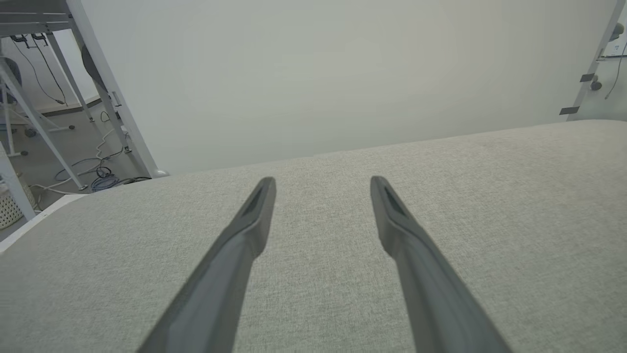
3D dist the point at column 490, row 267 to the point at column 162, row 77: 0.642 m
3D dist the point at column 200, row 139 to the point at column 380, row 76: 0.471 m
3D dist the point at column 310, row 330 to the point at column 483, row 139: 0.400 m
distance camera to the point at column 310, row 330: 0.162 m
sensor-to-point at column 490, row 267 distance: 0.185 m
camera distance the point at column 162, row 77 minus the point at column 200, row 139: -0.088 m
